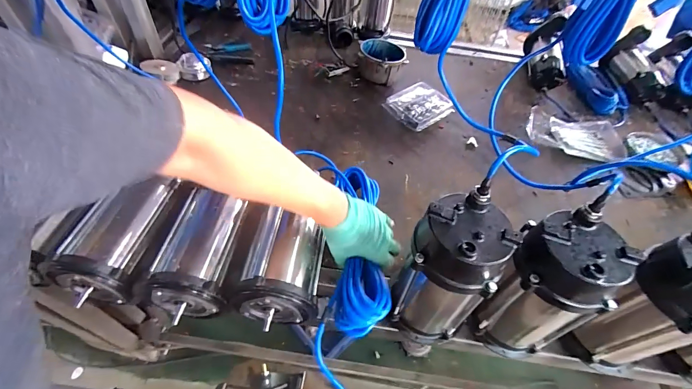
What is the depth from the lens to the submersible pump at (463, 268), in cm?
50.5
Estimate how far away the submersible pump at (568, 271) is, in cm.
49.5
